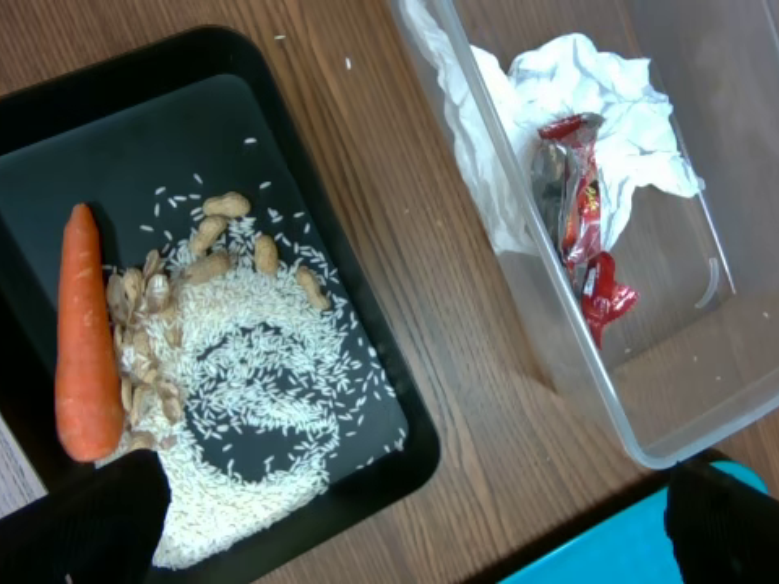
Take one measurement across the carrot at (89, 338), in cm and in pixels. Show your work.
Real span ≈ 13.2 cm
Endpoints: (89, 211), (89, 461)
Apparent span = 461 - 211 = 250 px
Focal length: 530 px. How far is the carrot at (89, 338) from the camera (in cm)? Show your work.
Depth = focal length · real span / apparent span = 530 · 13.2 / 250 = 28.0 cm
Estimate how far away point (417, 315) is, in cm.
33.5
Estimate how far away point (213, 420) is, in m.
0.306
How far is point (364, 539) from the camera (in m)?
0.335
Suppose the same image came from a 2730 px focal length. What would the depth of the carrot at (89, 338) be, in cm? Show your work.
Depth = focal length · real span / apparent span = 2730 · 13.2 / 250 = 144.1 cm
